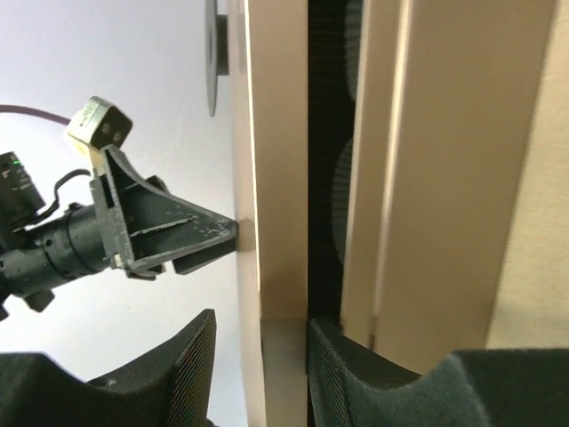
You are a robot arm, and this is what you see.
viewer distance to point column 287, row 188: 11.2 cm
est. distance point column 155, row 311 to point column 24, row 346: 22.8 cm
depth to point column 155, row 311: 70.2 cm
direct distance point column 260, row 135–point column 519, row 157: 9.1 cm
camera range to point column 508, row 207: 14.0 cm
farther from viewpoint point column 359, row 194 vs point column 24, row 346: Point column 24, row 346
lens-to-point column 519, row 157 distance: 13.5 cm
